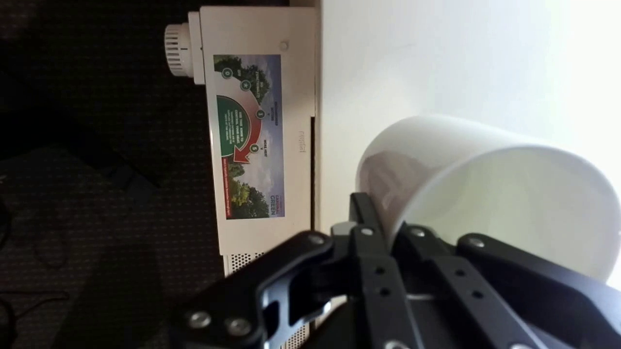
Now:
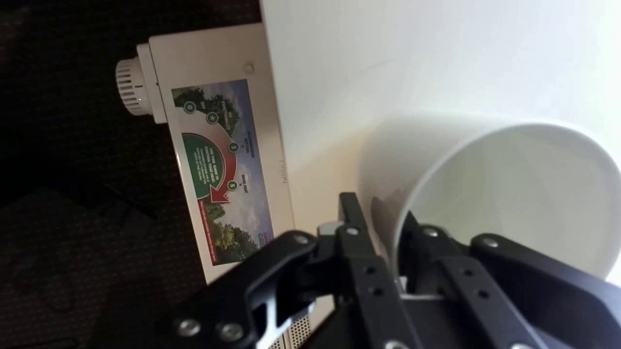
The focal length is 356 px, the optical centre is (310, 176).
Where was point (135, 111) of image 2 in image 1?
[175, 71]
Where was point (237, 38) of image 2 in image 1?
[278, 17]
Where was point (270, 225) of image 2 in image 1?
[282, 188]
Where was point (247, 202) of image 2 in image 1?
[265, 165]
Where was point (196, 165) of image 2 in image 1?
[225, 126]
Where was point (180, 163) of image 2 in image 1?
[211, 122]
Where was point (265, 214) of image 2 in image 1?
[280, 178]
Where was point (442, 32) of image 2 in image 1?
[459, 27]
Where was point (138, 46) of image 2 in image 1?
[190, 13]
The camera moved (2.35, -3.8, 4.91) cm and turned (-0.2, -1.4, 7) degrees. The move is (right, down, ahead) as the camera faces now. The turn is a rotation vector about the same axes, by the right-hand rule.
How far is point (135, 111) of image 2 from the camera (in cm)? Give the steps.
Same point in image 1: (175, 71)
Lens distortion: small
With the camera's turn undone = (175, 71) rotated by (0.2, 1.4, -7) degrees = (173, 87)
Disparity in x = 173 - 135 = 38 px
Pixels from centre = 173 - 310 = -137 px
Depth = (focal length × move right - pixels from centre × move ahead) / disparity = (356 × 2.35 - (-137) × 4.91) / 38 = (836.6 - (-672.67)) / 38 = 1509.27 / 38 = 39.7 cm
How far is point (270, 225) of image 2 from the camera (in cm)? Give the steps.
Same point in image 1: (282, 188)
Lens distortion: small
With the camera's turn undone = (282, 188) rotated by (0.2, 1.4, -7) degrees = (292, 190)
Disparity in y = 190 - 225 = -35 px
Pixels from centre = 190 - 176 = 14 px
Depth = (focal length × move down - pixels from centre × move ahead) / disparity = (356 × (-3.8) - 14 × 4.91) / (-35) = (-1352.8 - 68.74) / (-35) = -1421.54 / (-35) = 40.6 cm
